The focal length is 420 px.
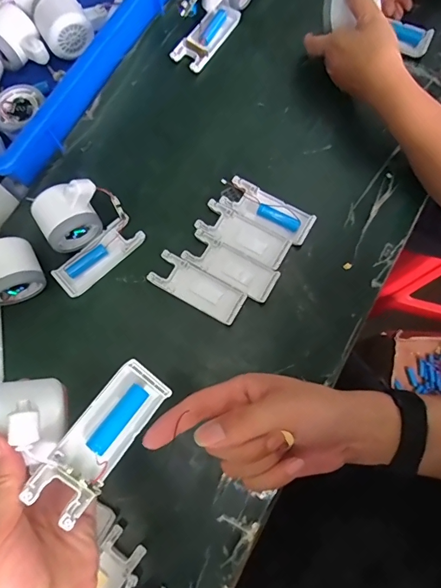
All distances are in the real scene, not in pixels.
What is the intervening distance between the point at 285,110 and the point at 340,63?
3.19 inches

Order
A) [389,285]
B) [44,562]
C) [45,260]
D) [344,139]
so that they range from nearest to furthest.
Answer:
[44,562]
[45,260]
[344,139]
[389,285]

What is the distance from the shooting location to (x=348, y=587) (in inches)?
13.58

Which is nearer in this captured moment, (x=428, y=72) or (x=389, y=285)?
(x=428, y=72)

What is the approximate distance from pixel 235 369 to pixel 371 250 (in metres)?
0.204

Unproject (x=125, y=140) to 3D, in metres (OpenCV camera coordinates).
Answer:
(-0.117, -0.189, 0.515)

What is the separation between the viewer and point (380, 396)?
1.111 ft

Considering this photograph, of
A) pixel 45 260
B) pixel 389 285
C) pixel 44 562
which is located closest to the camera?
pixel 44 562

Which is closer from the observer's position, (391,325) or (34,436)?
(34,436)

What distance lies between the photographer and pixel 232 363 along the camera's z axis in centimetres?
44.6

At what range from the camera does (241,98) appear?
529 millimetres

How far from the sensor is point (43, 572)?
244 millimetres

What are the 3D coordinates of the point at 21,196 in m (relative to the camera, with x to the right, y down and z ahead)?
(-0.232, -0.113, 0.488)

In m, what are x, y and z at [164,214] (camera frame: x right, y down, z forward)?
(-0.064, -0.091, 0.480)

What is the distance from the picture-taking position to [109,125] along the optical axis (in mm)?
513

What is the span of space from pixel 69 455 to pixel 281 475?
0.477 feet

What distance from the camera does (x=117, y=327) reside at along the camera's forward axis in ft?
1.523

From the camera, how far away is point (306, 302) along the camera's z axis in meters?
0.460

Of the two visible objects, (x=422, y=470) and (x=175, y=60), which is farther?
(x=175, y=60)

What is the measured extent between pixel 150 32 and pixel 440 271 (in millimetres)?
814

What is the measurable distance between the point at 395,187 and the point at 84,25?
413mm

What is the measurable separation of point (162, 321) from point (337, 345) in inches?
7.55

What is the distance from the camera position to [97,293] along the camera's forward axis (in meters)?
0.466
